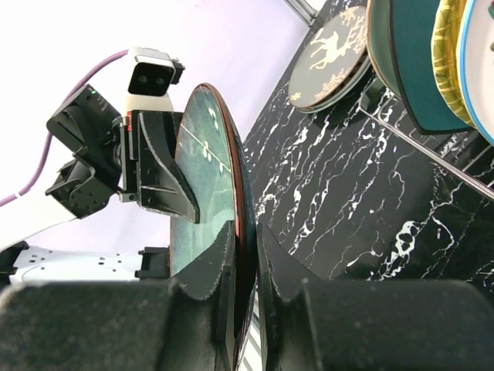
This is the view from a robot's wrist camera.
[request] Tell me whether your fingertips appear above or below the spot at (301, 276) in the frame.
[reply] above
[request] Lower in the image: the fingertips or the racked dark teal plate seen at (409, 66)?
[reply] the fingertips
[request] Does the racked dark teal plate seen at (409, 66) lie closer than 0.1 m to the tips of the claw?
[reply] no
